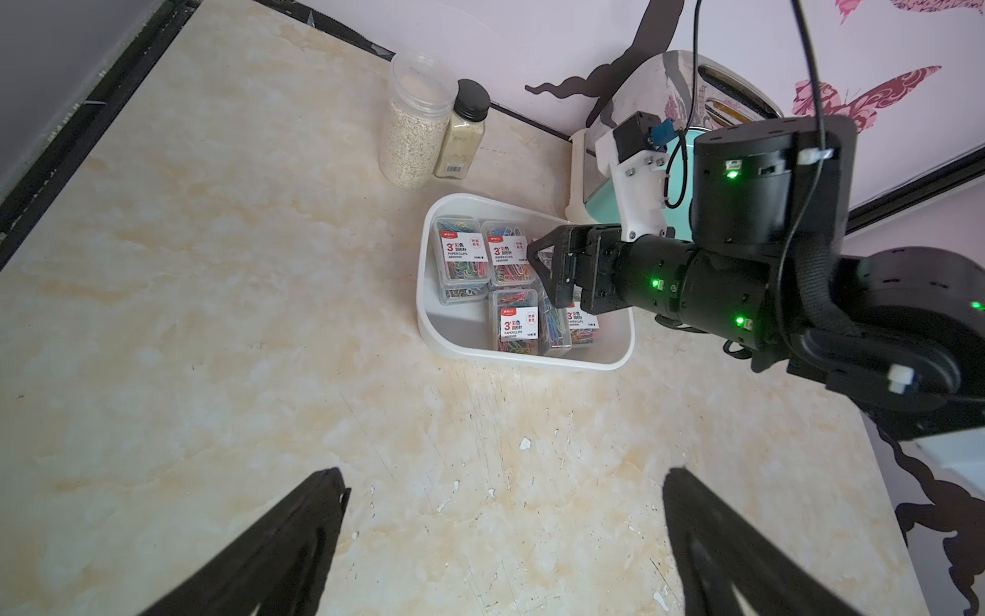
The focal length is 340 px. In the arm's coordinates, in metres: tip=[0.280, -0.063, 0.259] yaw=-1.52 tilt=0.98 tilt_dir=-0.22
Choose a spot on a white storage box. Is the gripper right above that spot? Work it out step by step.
White storage box: pixel (453, 328)
Where the gripper would land: (392, 482)
Offset right in the picture ~ 0.045 m
Offset up in the picture ~ 0.139 m
Picture right, in the arm's axes = (cos(yaw), sin(yaw)) = (cos(-1.52), sin(-1.52)) = (0.051, -0.999)
Picture up, in the arm's axes = (-sin(yaw), cos(yaw)) = (0.999, 0.051)
Move = offset right * picture right + offset up * picture up = 0.045 * (0.051, -0.999) + 0.139 * (0.999, 0.051) = (0.141, -0.038) m
Goal = tip + move = (0.280, -0.063) + (0.141, -0.038) = (0.421, -0.101) m
Distance to move = sqrt(0.141**2 + (-0.038)**2) = 0.146 m
Lined up (within 0.02 m)? 0.146 >= 0.02, so no
